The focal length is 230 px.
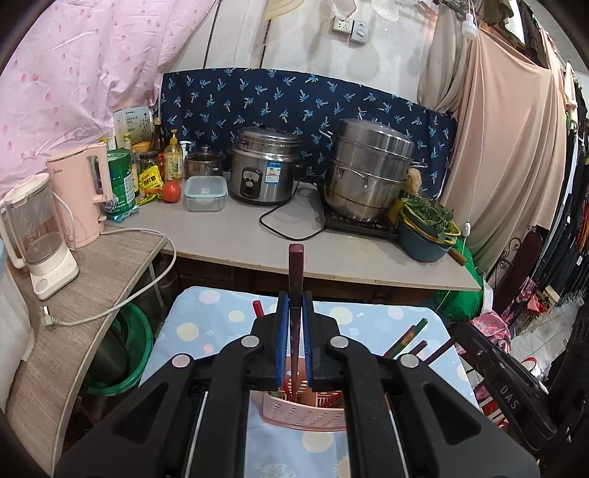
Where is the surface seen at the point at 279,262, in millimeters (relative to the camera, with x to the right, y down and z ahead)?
(-38, 59, 564)

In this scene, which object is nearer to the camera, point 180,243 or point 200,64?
point 180,243

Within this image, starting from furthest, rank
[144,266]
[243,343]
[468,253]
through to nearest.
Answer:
1. [468,253]
2. [144,266]
3. [243,343]

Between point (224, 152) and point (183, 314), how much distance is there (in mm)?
823

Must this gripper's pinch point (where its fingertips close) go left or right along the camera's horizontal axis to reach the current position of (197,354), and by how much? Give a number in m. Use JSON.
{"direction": "left", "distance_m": 0.179}

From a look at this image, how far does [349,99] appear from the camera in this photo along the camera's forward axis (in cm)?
82.2

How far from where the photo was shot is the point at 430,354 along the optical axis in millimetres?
407

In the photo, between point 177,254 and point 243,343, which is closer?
point 243,343

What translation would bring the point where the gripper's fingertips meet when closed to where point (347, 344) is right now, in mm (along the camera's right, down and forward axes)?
(20, 5, -54)

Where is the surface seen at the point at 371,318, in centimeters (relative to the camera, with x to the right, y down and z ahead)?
(18.2, 19.0, 49.2)

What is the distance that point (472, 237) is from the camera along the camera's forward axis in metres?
1.037

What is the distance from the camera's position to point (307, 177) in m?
1.072

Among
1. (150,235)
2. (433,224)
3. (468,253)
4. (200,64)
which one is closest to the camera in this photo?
(150,235)

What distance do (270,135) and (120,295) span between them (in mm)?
619

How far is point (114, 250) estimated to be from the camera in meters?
0.420

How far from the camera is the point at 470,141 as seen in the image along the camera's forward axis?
2.445 feet

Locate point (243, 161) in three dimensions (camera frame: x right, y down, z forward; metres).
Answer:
(-0.173, -0.257, 0.713)

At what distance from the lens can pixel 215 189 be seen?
70.5cm

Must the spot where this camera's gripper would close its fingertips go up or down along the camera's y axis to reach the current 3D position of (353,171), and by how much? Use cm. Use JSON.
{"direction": "up", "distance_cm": 23.7}

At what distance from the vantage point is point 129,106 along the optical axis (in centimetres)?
64.3

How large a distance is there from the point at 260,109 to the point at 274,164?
0.355 meters

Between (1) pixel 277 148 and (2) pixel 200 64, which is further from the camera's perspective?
(2) pixel 200 64

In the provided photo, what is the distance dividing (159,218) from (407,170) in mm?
823

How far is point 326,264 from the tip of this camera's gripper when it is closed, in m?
0.468

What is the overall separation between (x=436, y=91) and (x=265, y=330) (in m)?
1.259

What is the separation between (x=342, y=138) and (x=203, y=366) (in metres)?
0.715

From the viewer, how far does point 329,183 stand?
749 mm
